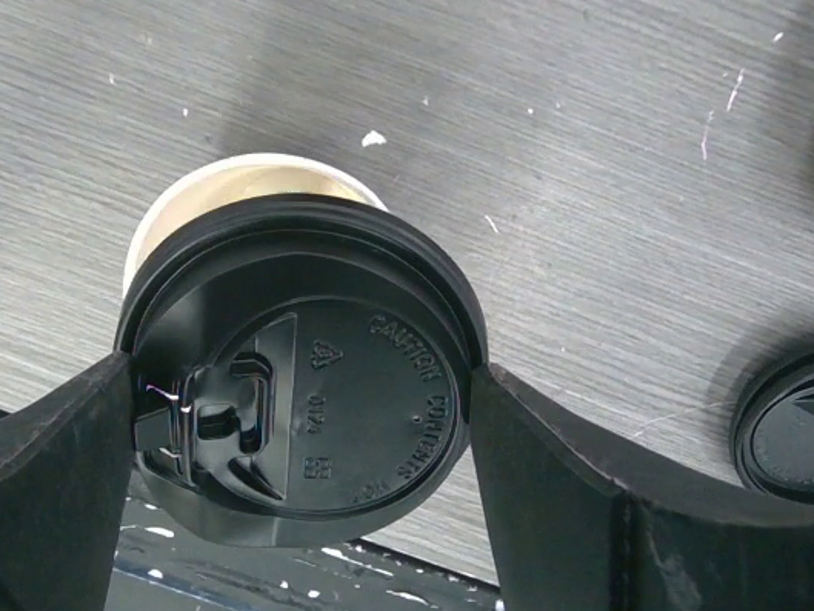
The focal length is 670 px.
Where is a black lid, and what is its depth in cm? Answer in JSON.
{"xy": [300, 328], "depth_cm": 13.4}
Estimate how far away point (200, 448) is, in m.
0.139
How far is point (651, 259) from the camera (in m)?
0.301
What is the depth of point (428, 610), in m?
0.359
